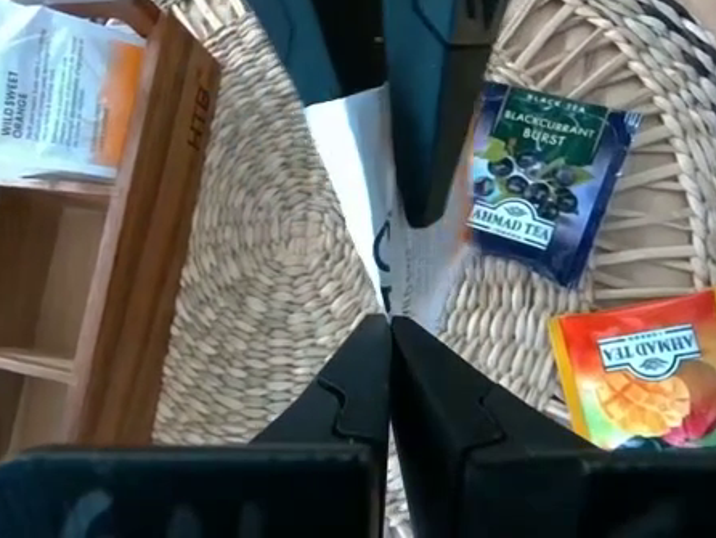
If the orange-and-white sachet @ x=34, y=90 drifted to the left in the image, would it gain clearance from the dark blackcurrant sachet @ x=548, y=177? Yes.
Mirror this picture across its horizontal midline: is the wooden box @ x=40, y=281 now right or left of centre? Left.
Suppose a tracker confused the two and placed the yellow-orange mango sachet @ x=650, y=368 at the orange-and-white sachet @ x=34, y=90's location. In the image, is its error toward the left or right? Left.
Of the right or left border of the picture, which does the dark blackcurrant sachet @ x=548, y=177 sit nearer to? Right.
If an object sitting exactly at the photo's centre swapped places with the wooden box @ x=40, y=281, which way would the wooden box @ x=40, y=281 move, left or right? Right.
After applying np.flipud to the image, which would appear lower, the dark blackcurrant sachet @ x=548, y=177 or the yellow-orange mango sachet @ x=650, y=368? The dark blackcurrant sachet.
